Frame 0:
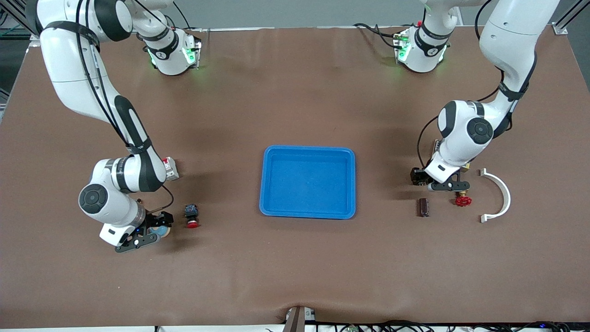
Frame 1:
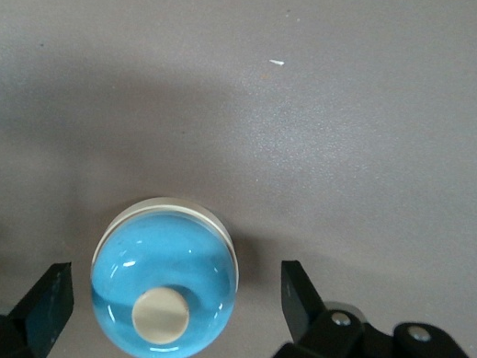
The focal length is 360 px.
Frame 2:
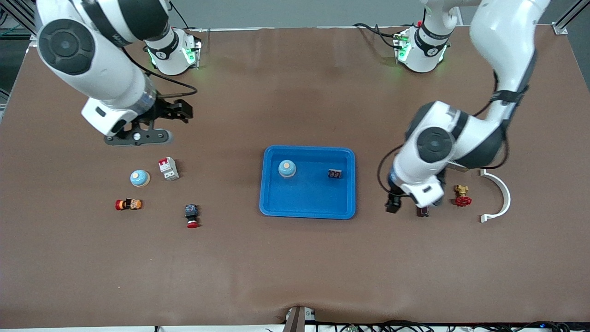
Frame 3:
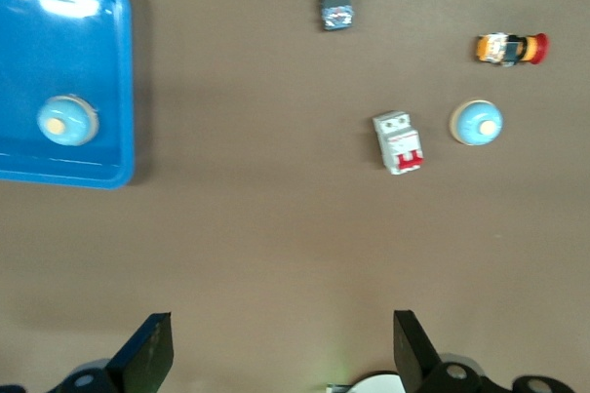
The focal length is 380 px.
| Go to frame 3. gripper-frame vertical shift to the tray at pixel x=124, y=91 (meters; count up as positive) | +0.134 |
